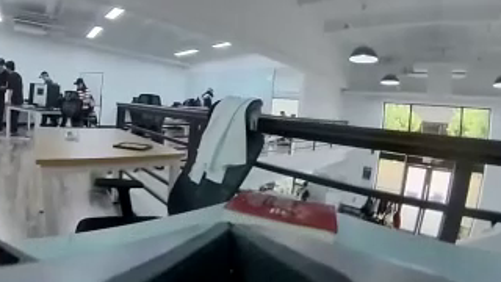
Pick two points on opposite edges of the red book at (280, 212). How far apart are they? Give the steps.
Physical size ≈ 26.7 cm
Endpoints: (229, 203), (336, 223)
Apparent size = √((336 - 229)² + (223 - 203)²) = 109 px
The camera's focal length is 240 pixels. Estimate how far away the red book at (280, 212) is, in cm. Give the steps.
Distance = focal length · physical size / apparent size = 240 · 26.7 / 109 = 58.8 cm
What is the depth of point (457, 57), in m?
4.30
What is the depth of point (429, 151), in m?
0.64
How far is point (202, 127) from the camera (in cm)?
121.3
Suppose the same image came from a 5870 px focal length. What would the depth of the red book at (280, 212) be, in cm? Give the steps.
Distance = focal length · physical size / apparent size = 5870 · 26.7 / 109 = 1437.9 cm
